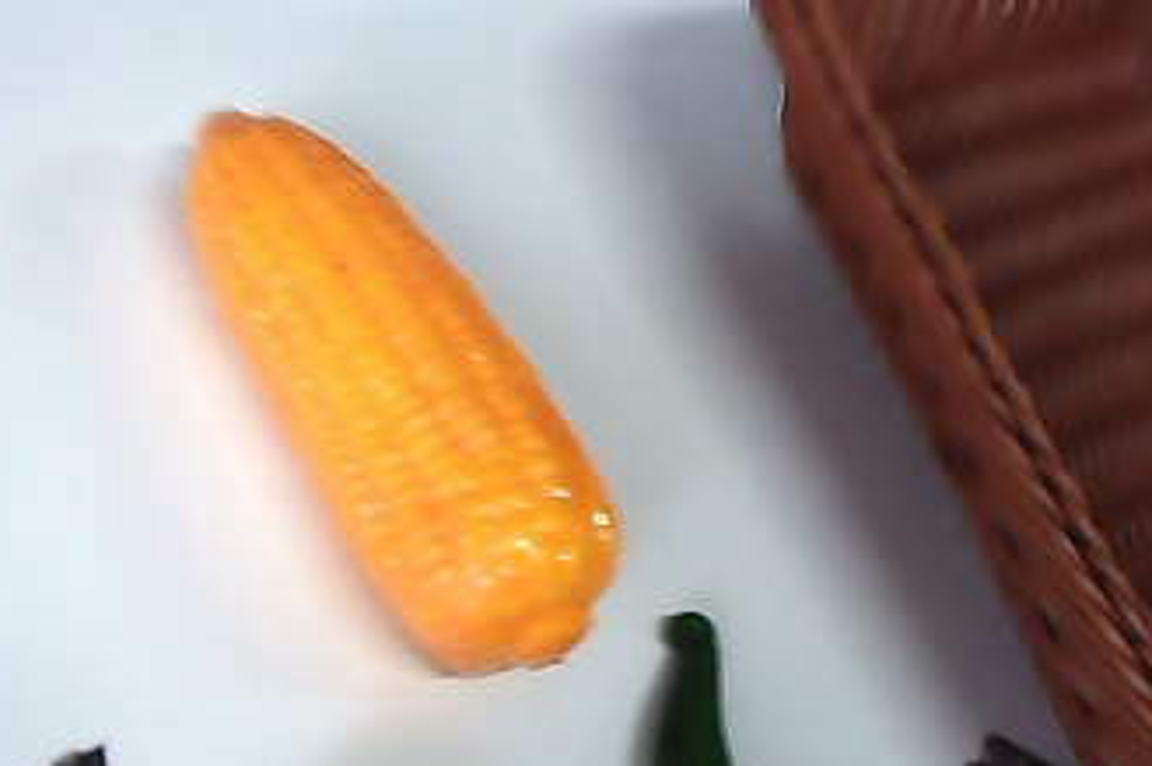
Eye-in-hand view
Q: The corn at pixel (463, 494) — depth? (Unit: centimeters) Leave out the unit.
A: 30.1
Q: What's the grasp width for the corn at pixel (463, 494)? (Unit: centimeters) Leave out the unit.
A: 4.6
Q: In the actual world, the reddish-brown wicker basket at pixel (1125, 159) is how far from the corn at pixel (463, 494)? (Unit: centimeters) Leave out the unit.
A: 25.1
Q: wondering how long the corn at pixel (463, 494) is
(Unit: centimeters) Leave out the unit.
A: 13.9
